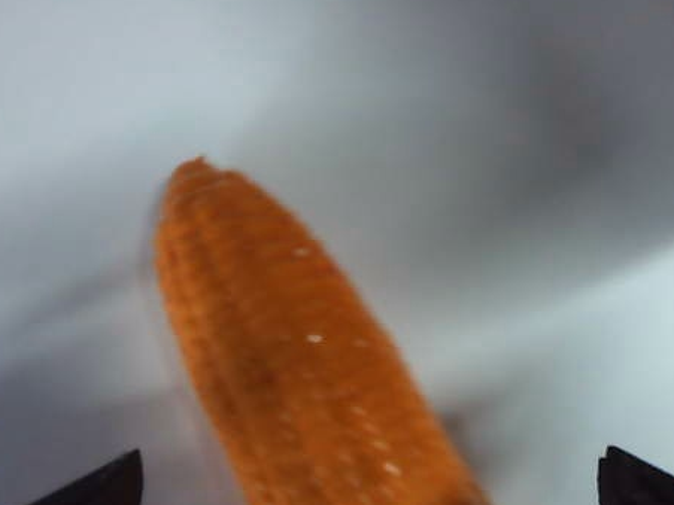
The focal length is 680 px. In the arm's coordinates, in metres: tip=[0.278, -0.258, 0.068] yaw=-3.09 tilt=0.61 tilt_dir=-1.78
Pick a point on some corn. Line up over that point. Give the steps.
Corn: at (333, 456)
Going straight down, the gripper lands at: (373, 472)
Offset right in the picture: about -0.009 m
Offset up in the picture: about 0.002 m
Picture right, in the arm's axes = (cos(yaw), sin(yaw)) = (cos(-3.09), sin(-3.09)) = (-0.999, -0.052)
Picture up, in the arm's axes = (-sin(yaw), cos(yaw)) = (0.052, -0.999)
Move = offset right * picture right + offset up * picture up = -0.009 * (-0.999, -0.052) + 0.002 * (0.052, -0.999) = (0.009, -0.002) m
Goal = tip + move = (0.278, -0.258) + (0.009, -0.002) = (0.287, -0.260) m
Length of the move = sqrt(0.009^2 + (-0.002)^2) = 0.009 m
Already lined up (within 0.02 m)? 0.009 < 0.02, so yes
